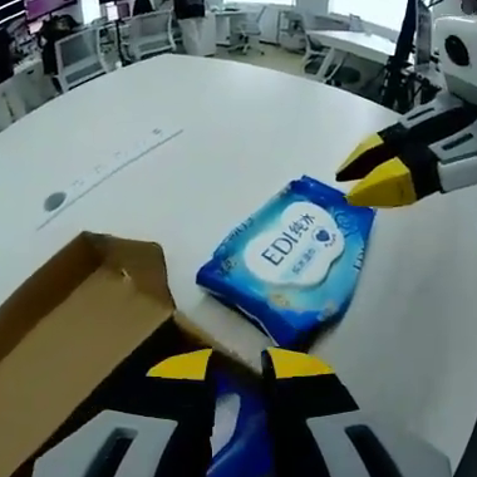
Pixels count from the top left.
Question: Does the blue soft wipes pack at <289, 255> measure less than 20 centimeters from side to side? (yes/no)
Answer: yes

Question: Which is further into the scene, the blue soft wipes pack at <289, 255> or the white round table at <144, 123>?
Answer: the white round table

